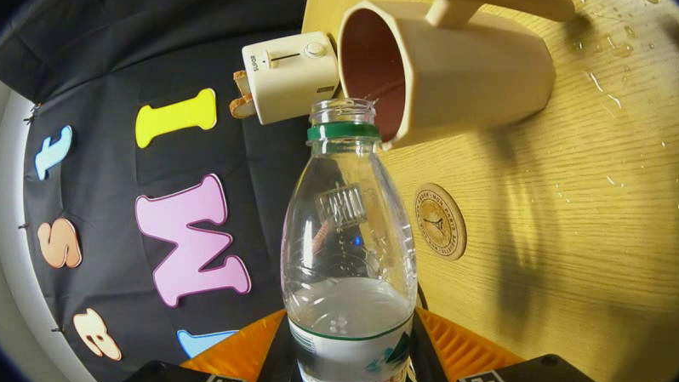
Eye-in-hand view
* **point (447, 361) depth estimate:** 8 centimeters
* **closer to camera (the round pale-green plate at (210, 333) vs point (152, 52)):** not in frame
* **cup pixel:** (450, 73)
